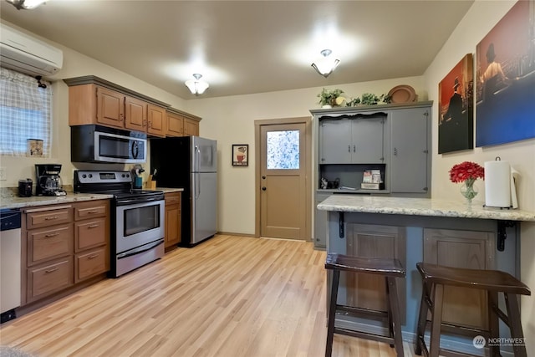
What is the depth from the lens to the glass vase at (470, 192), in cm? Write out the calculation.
Edges: (469, 179), (469, 204)
Physical span across the view ≈ 16.8 cm
Apparent span = 204 − 179 = 25 px
Focal length ≈ 260 px
Depth = focal length × physical span / apparent span = 260 × 16.8 / 25 = 174.7 cm
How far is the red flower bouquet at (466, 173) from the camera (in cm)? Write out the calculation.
Edges: (449, 174), (484, 168)
Physical span across the view ≈ 23.7 cm
Apparent span = √((484 − 449)² + (174 − 168)²) = 36 px
Depth = focal length × physical span / apparent span = 260 × 23.7 / 36 = 171.2 cm
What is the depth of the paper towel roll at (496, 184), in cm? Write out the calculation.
Edges: (498, 160), (498, 207)
Physical span across the view ≈ 28.5 cm
Apparent span = 207 − 160 = 47 px
Depth = focal length × physical span / apparent span = 260 × 28.5 / 47 = 157.7 cm
